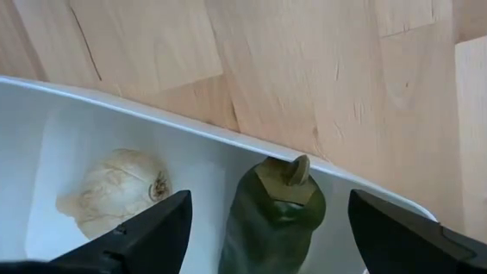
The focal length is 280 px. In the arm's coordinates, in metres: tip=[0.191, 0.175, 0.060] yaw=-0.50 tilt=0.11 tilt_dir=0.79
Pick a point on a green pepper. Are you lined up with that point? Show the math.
Green pepper: at (271, 228)
Spot straight below the gripper: (276, 203)
Offset right in the image ≈ -0.001 m
Offset up in the image ≈ -0.012 m
Image right, in the arm's axes = (cos(yaw), sin(yaw)) = (cos(-0.50), sin(-0.50)) = (0.878, -0.479)
Image up, in the arm's axes = (-sin(yaw), cos(yaw)) = (0.479, 0.878)
Move = offset right × image right + offset up × image up = -0.001 × (0.878, -0.479) + (-0.012) × (0.479, 0.878) = (-0.007, -0.010) m
Target = tip + move = (0.191, 0.175) + (-0.007, -0.010) = (0.184, 0.165) m
Length of the move = √((-0.007)² + (-0.010)²) = 0.012 m
Lined up (within 0.02 m)? 0.012 < 0.02, so yes
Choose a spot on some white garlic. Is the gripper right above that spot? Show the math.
White garlic: at (115, 194)
Spot straight below the gripper: (276, 203)
Offset right in the image ≈ -0.068 m
Offset up in the image ≈ -0.001 m
Image right, in the arm's axes = (cos(yaw), sin(yaw)) = (cos(-0.50), sin(-0.50)) = (0.878, -0.479)
Image up, in the arm's axes = (-sin(yaw), cos(yaw)) = (0.479, 0.878)
Move = offset right × image right + offset up × image up = -0.068 × (0.878, -0.479) + (-0.001) × (0.479, 0.878) = (-0.060, 0.032) m
Target = tip + move = (0.191, 0.175) + (-0.060, 0.032) = (0.131, 0.207) m
Length of the move = √((-0.060)² + 0.032²) = 0.068 m
Lined up (within 0.02 m)? 0.068 ≥ 0.02, so no
